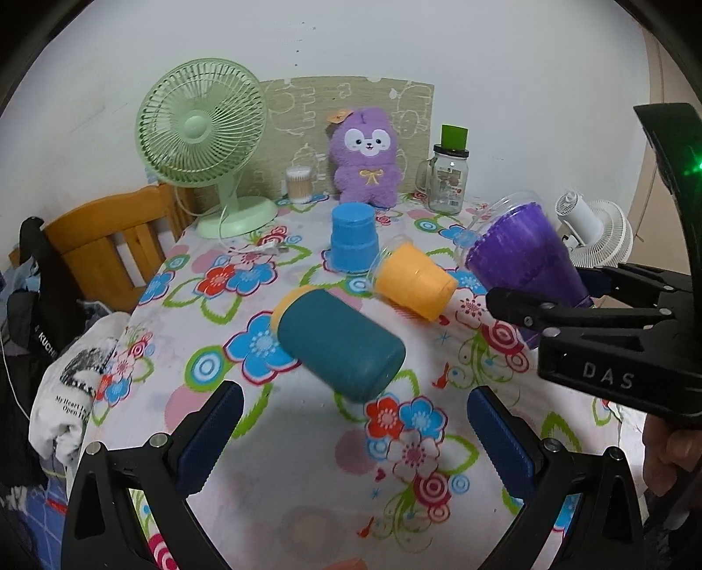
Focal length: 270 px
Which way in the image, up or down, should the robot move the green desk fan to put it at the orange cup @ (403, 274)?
down
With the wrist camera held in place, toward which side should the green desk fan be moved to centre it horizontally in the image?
right
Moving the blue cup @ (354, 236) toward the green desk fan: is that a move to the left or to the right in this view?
left
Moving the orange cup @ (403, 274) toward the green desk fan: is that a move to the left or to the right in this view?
left
